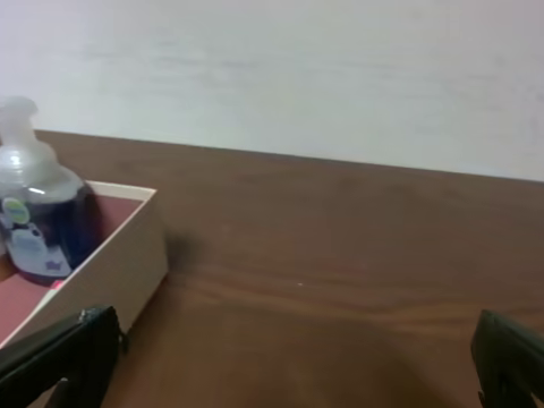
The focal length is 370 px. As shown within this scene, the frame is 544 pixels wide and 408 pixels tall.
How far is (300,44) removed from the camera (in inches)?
20.62

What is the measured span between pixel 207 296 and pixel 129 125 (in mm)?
426

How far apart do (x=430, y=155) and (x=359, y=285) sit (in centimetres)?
31.5

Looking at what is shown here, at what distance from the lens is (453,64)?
0.495 meters

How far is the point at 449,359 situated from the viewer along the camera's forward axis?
0.926 ft

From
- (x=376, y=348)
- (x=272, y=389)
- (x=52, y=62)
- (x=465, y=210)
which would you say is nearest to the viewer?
(x=272, y=389)

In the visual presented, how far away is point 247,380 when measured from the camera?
0.268 meters

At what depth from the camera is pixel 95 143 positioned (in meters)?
0.643

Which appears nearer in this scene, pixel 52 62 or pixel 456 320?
pixel 456 320

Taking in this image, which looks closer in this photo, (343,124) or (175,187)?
(175,187)

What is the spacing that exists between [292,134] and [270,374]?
40.9 centimetres

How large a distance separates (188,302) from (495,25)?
0.507 meters

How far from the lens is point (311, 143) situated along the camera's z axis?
60.3 centimetres

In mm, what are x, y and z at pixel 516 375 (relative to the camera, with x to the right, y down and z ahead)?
(52, 37, 75)

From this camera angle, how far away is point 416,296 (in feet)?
1.124

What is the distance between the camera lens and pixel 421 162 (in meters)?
0.582

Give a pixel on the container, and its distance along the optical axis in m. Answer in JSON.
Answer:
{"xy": [126, 255], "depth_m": 0.283}

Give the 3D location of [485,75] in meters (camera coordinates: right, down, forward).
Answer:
(0.299, -0.180, 0.495)
